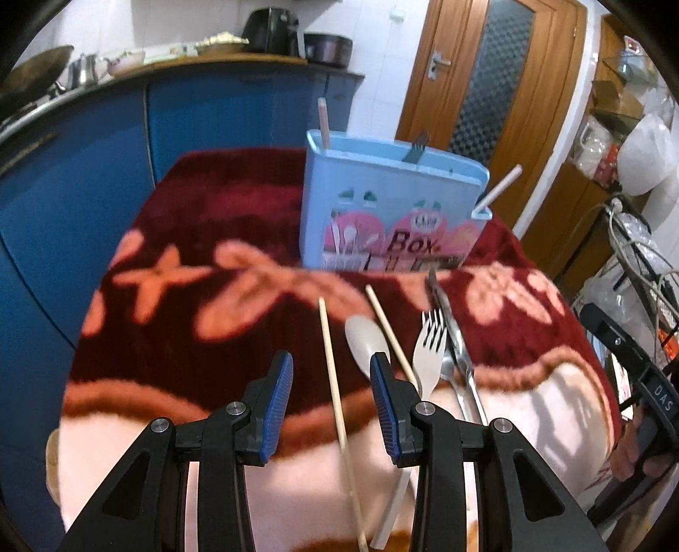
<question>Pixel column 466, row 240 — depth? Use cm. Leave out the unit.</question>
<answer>24.5</answer>
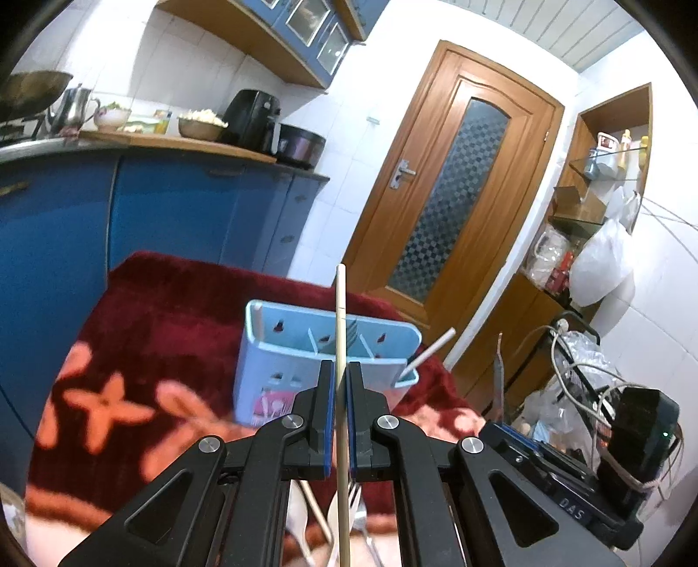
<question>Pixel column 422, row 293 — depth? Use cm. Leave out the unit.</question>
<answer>156.6</answer>
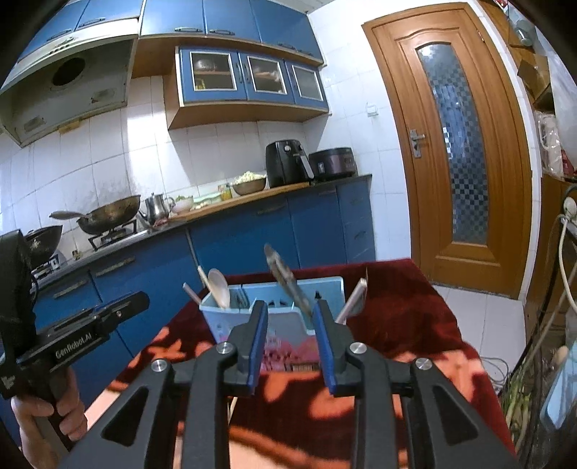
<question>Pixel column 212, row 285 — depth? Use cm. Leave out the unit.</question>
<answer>31.8</answer>
